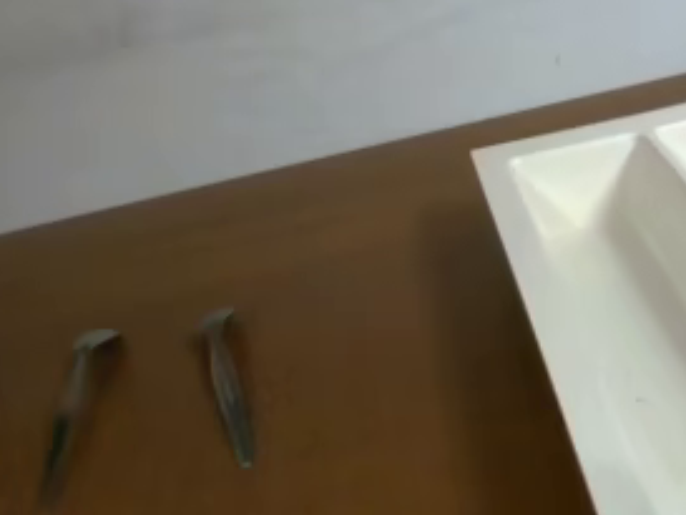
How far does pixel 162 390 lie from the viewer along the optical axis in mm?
423

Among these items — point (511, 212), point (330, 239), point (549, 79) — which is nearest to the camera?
point (511, 212)

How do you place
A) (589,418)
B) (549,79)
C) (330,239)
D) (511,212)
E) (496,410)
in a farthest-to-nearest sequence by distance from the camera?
(549,79) → (330,239) → (511,212) → (496,410) → (589,418)

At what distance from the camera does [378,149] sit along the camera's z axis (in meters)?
0.615

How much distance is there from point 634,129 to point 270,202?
0.258 meters

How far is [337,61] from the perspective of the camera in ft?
1.934

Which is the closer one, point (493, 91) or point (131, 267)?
point (131, 267)

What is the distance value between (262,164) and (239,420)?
281mm

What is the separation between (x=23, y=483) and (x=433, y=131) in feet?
1.229

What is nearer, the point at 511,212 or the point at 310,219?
the point at 511,212

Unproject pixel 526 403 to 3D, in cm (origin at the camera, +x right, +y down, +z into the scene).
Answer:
(7.9, 6.3, 34.9)

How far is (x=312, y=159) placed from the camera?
2.056ft

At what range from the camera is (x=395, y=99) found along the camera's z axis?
604 millimetres

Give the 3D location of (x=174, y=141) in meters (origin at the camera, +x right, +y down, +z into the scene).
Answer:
(-0.125, -0.086, 0.616)

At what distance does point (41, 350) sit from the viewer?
488mm

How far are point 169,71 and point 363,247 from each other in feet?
0.685

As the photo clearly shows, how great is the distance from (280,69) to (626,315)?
32.0 cm

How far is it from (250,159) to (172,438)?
0.285 m

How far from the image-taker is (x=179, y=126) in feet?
2.000

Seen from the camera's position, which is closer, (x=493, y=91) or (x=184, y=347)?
(x=184, y=347)

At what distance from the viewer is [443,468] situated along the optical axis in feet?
1.078

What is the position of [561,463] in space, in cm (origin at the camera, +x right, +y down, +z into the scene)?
(8.6, 8.1, 31.5)

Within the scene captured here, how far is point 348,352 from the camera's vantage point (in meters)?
0.410
